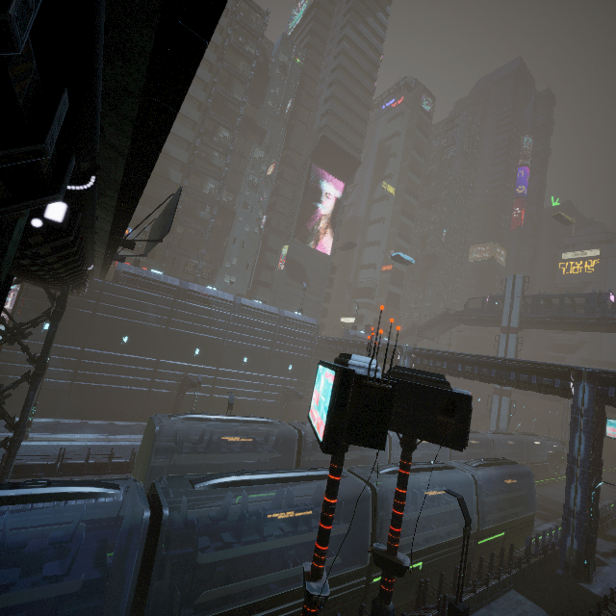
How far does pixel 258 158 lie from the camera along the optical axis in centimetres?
4959

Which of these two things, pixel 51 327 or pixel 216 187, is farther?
pixel 216 187

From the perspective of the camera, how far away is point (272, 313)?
3731cm

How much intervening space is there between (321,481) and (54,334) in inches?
656

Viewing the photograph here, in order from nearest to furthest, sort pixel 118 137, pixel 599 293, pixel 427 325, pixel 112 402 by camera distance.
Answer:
pixel 118 137 < pixel 112 402 < pixel 599 293 < pixel 427 325

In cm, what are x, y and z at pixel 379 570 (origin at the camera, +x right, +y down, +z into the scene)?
(283, 1035, 1216)

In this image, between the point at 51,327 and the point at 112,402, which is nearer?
the point at 51,327

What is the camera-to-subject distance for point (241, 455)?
53.1 feet

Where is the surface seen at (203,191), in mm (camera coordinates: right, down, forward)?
(-15067, -16872, 44438)

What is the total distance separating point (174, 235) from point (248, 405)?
25.1 metres

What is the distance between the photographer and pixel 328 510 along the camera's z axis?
6406 mm

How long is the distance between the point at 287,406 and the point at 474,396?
45.7 metres

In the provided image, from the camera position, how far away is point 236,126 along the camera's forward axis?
45625 millimetres

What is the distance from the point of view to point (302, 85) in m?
56.1

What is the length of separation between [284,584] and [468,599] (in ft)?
28.8

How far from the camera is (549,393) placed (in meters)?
21.4

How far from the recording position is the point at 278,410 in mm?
37000

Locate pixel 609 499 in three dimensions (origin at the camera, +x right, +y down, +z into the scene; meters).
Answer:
(37.01, 23.44, 37.78)

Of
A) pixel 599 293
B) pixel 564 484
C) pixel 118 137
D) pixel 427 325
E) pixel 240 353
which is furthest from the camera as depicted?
pixel 427 325

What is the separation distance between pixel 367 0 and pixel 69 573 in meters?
82.2

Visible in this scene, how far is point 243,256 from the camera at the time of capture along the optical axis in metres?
47.9

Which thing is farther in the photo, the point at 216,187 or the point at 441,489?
the point at 216,187

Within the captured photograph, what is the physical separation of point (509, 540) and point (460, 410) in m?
18.6
